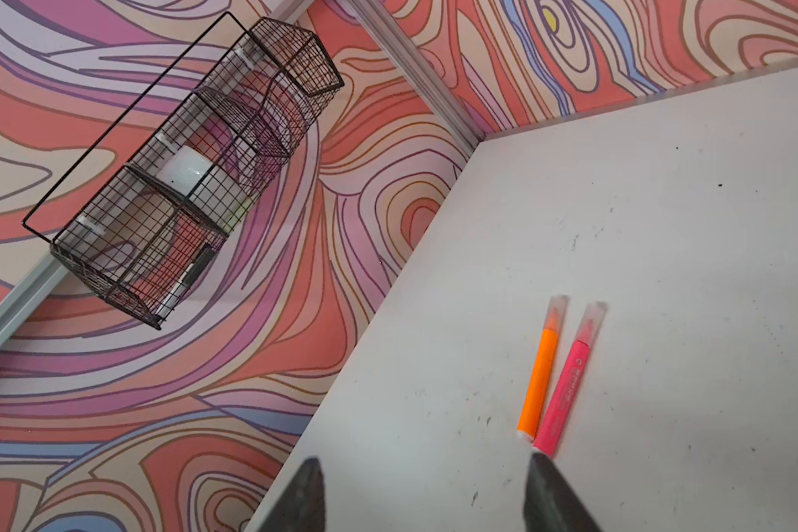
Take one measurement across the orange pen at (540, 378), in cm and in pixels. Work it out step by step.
Real size ≈ 13.8 cm
Edges: (525, 438), (562, 295)
Apparent size = √((562 − 525)² + (438 − 295)²) = 148 px
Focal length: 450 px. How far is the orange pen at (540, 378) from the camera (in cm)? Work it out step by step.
Depth = focal length × real size / apparent size = 450 × 13.8 / 148 = 42.0 cm
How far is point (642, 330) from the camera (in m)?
0.39
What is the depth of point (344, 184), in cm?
75.5
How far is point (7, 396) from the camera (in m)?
0.52
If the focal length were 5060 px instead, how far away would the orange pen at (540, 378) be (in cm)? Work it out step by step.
Depth = focal length × real size / apparent size = 5060 × 13.8 / 148 = 471.8 cm
